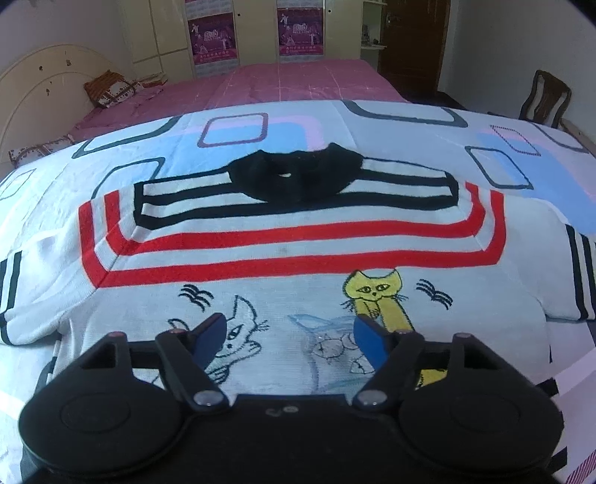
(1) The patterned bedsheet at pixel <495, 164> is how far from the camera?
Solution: Approximately 333 mm.
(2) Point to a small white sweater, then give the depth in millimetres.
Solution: <298, 223>, 250 mm
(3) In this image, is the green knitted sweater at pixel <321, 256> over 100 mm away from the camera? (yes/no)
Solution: I'd need a view that shows the green knitted sweater, and this one doesn't.
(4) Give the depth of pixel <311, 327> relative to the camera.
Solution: Approximately 188 mm.
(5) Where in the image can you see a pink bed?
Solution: <298, 81>
